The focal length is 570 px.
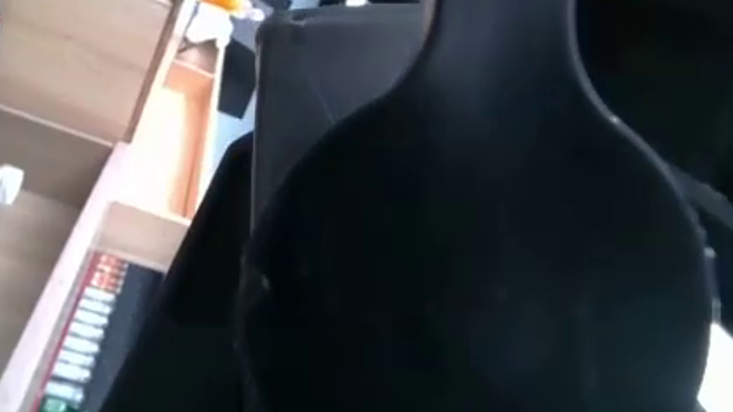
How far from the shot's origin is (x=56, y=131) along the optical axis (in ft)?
2.956

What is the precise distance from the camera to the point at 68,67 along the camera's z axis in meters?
0.882

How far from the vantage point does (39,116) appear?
903 millimetres

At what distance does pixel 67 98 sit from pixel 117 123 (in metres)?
0.090

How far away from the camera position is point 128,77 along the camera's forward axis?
0.912 metres

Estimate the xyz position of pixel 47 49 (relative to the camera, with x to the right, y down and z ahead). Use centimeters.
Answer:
(-51.5, -25.3, 86.2)

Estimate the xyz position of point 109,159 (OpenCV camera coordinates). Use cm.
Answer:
(-41.9, -7.5, 88.7)

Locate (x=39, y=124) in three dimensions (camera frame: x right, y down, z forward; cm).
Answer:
(-54.3, -13.4, 88.9)

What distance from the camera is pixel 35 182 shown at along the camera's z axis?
3.055 ft

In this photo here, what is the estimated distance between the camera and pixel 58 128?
0.899 metres

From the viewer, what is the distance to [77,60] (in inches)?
34.65

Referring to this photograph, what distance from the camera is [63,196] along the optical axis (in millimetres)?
953

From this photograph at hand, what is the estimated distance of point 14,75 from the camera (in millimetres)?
866
